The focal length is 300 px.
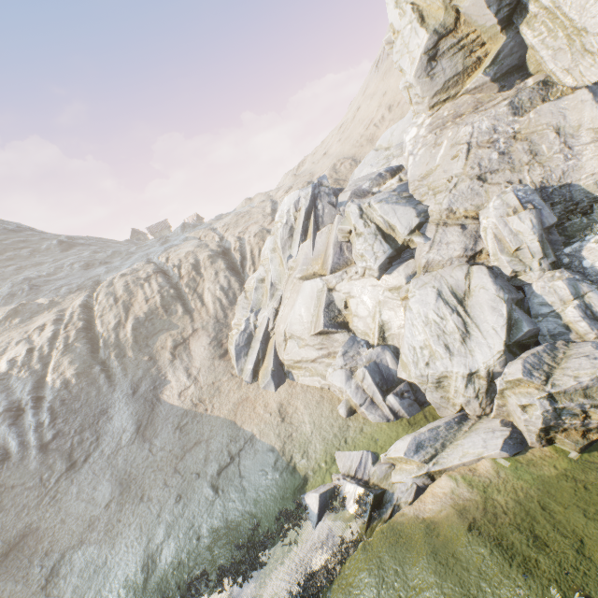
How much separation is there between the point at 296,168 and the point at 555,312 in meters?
65.4

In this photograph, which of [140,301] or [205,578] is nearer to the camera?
[205,578]

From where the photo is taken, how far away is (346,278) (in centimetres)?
1948

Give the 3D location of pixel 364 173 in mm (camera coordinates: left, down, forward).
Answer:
(-6169, -11769, 28000)

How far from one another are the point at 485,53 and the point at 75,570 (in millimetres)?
34130

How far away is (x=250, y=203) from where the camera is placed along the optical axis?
6281 centimetres

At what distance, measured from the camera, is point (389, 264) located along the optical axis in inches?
693

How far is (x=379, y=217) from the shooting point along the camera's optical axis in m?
18.1

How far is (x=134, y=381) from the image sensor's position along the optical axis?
2444 centimetres

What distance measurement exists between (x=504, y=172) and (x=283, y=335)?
624 inches

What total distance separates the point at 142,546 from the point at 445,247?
20.8 metres

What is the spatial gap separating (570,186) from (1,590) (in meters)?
31.6

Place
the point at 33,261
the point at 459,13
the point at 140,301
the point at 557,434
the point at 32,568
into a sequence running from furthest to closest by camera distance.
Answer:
the point at 33,261
the point at 140,301
the point at 459,13
the point at 32,568
the point at 557,434

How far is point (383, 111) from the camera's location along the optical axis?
45.5m

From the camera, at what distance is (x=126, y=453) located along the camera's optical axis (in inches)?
752

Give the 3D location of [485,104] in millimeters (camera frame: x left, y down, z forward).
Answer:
(-10628, -11107, 17047)

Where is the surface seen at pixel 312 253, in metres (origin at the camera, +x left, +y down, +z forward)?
(-1.03, -3.44, 22.72)

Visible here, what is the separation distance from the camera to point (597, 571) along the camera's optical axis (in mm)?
6570

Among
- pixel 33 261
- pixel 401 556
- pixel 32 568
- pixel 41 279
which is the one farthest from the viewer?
pixel 33 261

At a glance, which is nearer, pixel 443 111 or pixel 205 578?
pixel 205 578

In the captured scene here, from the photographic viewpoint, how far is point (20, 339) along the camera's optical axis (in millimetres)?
31438

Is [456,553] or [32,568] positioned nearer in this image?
[456,553]

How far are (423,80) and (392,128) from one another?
423 inches
